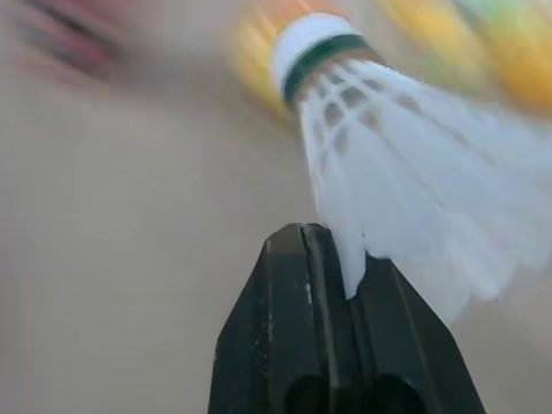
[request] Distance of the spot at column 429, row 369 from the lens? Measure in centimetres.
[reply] ~5.9 cm
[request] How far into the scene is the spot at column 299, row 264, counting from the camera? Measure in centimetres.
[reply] ~6.9 cm
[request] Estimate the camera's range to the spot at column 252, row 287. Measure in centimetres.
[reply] ~6.9 cm
